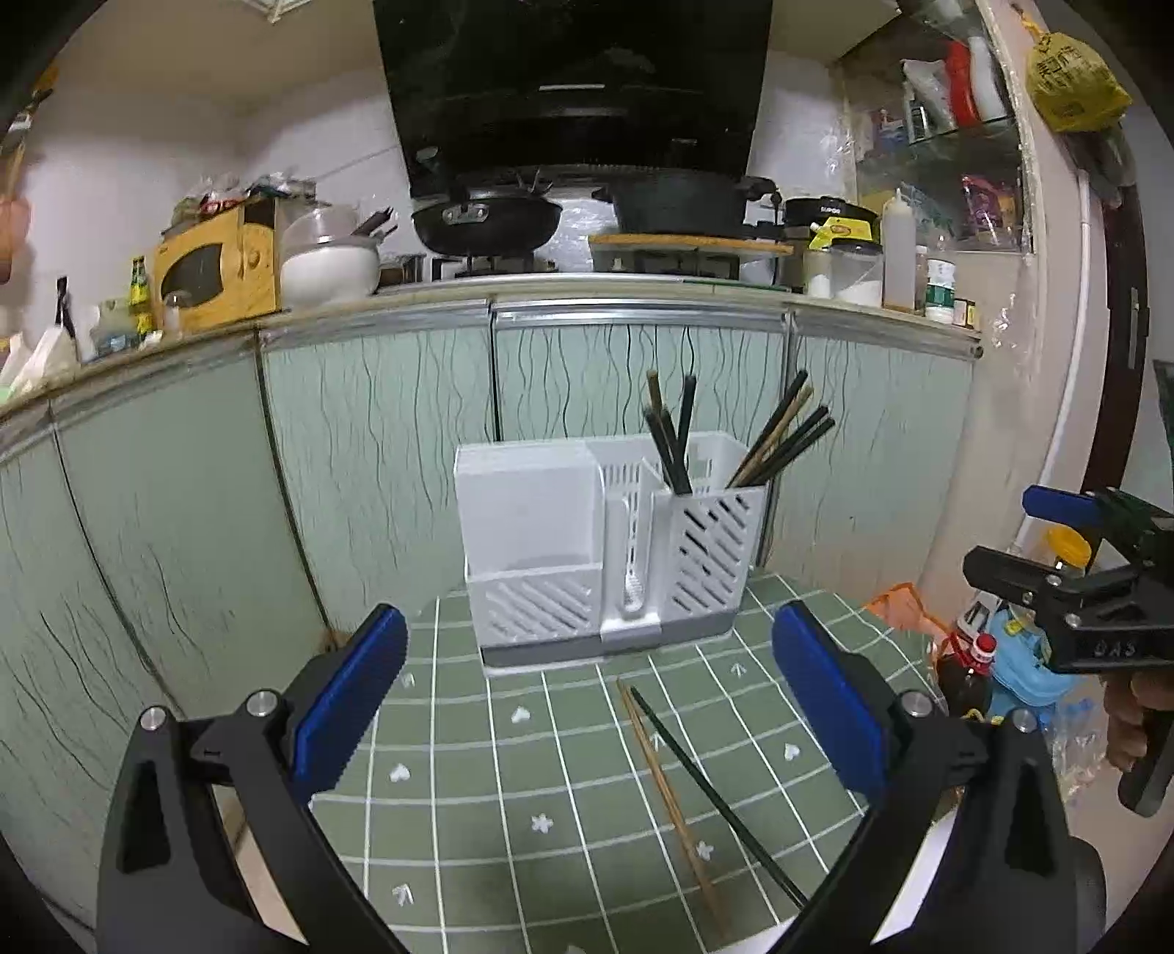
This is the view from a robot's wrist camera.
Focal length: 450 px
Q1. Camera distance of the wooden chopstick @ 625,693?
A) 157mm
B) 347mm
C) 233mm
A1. B

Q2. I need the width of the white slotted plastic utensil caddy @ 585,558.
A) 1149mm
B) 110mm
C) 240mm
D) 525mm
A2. C

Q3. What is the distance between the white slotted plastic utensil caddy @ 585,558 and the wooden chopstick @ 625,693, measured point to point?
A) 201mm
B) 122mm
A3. B

